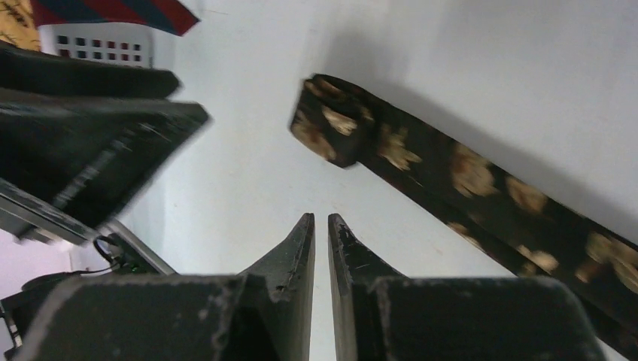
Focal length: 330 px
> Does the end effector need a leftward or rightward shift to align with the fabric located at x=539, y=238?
right
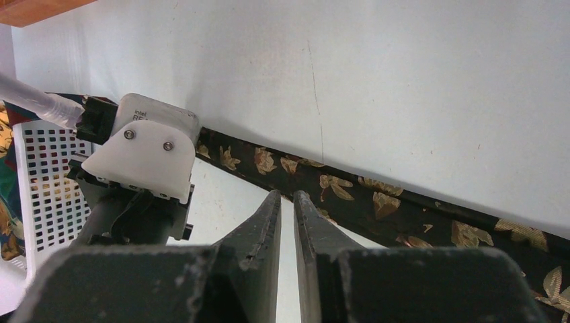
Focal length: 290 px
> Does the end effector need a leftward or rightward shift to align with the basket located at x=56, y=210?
left
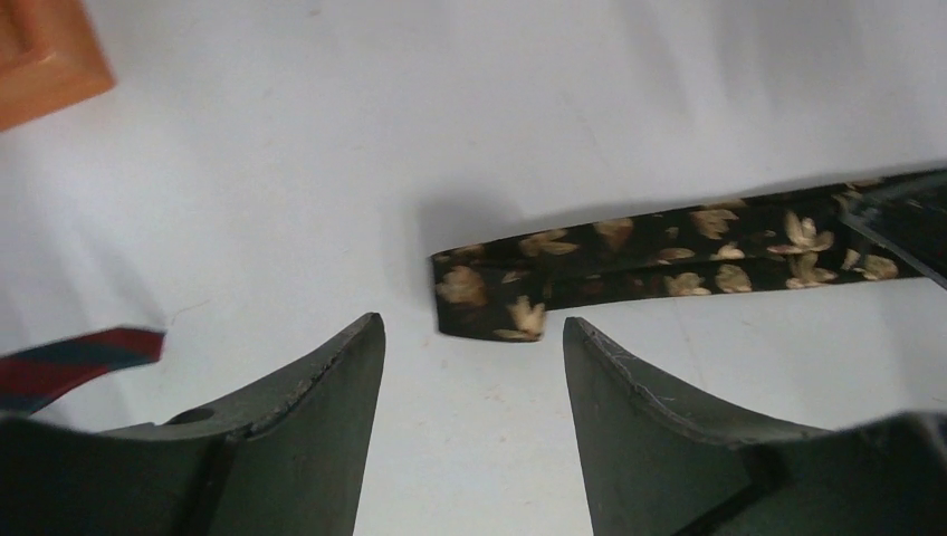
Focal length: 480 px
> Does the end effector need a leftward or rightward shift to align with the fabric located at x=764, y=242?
right
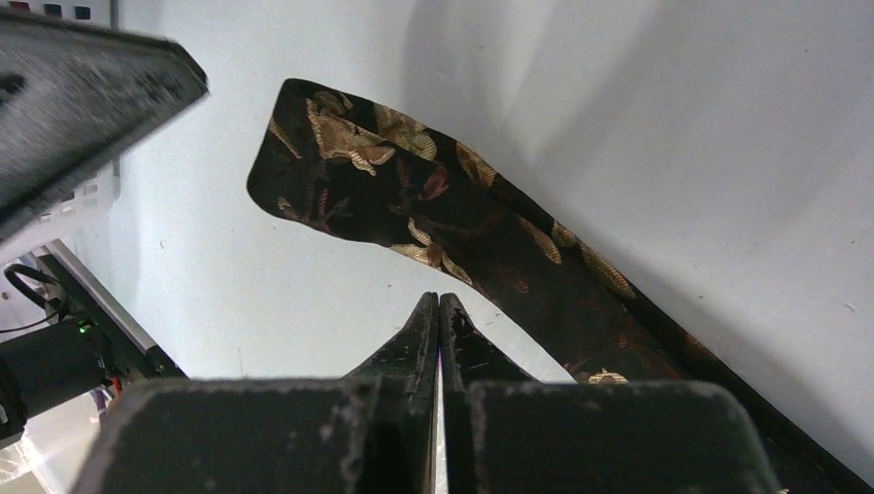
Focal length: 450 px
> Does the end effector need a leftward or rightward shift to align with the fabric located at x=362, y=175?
left
